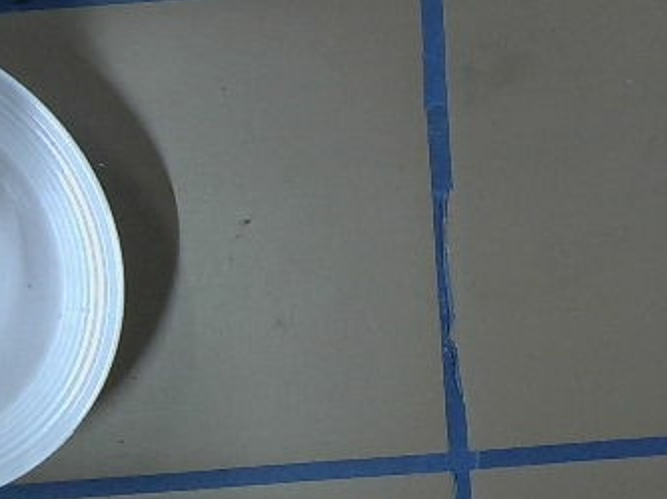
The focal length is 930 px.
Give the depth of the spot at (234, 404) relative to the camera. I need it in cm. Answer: Approx. 46.8 centimetres.
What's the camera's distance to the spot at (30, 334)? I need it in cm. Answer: Approx. 44.8 centimetres.
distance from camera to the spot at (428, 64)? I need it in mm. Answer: Approx. 419 millimetres.
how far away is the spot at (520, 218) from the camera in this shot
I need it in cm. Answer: Approx. 43.4 centimetres.
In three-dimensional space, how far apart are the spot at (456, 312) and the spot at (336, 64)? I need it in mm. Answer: Approx. 131 millimetres.
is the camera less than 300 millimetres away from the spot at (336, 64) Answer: Nope.
